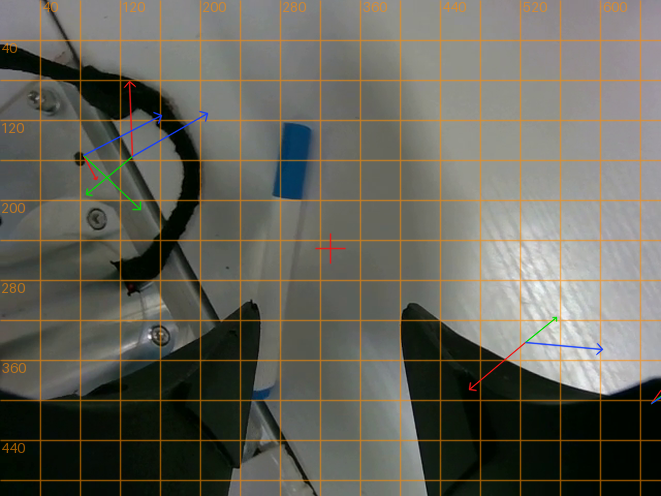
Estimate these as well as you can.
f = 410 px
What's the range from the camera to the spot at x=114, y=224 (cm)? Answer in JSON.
{"estimate_cm": 17.7}
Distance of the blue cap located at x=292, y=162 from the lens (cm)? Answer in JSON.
{"estimate_cm": 16.6}
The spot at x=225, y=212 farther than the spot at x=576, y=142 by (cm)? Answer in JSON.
{"estimate_cm": 3.5}
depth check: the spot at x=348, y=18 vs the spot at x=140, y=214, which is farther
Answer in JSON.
{"estimate": "spot at x=140, y=214"}
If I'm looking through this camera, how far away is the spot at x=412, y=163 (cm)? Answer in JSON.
{"estimate_cm": 16.2}
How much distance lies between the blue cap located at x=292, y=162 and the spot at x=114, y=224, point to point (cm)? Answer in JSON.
{"estimate_cm": 8.4}
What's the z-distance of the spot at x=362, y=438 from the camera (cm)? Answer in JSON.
{"estimate_cm": 18.3}
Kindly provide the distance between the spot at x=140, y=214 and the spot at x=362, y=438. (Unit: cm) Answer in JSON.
{"estimate_cm": 14.3}
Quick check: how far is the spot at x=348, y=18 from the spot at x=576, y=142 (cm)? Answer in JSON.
{"estimate_cm": 9.9}
